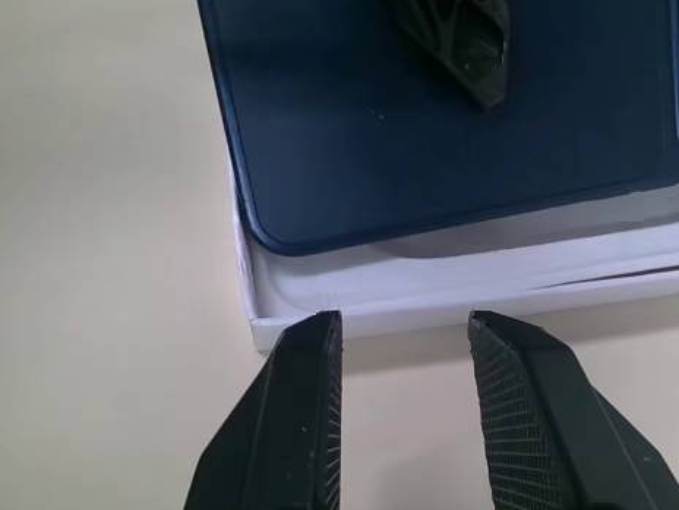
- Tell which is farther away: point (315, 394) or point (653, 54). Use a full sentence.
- Given point (315, 394) and point (653, 54), the farther one from the lens is point (653, 54).
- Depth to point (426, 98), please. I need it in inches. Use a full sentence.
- The range from the camera to point (426, 98) is 5.2 inches.
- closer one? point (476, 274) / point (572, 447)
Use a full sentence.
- Of point (476, 274) and point (572, 447), the one in front from the camera's view is point (572, 447).
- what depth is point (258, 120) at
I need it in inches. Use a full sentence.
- Measured from the camera, point (258, 120) is 5.3 inches away.
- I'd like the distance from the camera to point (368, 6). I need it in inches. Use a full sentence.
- Point (368, 6) lies at roughly 5.1 inches from the camera.
